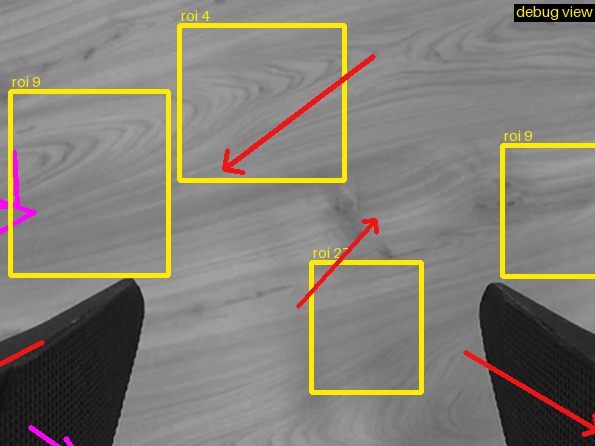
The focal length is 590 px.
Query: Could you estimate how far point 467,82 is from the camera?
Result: Somewhere near 13.9 inches.
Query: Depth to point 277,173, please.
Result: Point 277,173 sits about 14.1 inches away.
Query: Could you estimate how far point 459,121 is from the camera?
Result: Roughly 13.7 inches from the viewpoint.
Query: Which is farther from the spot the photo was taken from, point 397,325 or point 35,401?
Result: Point 397,325, I'd say.
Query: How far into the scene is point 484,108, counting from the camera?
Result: Roughly 13.6 inches from the viewpoint.
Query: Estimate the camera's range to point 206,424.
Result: 13.0 inches or so.
